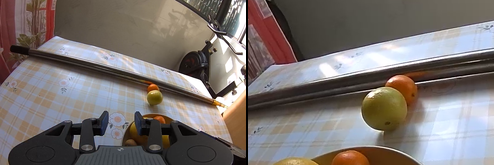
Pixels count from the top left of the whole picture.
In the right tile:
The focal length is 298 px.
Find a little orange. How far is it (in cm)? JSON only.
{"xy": [403, 88], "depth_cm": 33.6}
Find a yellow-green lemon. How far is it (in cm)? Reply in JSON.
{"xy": [384, 108], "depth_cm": 30.3}
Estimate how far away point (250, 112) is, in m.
0.515
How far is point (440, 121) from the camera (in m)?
0.308
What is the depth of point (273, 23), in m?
1.067
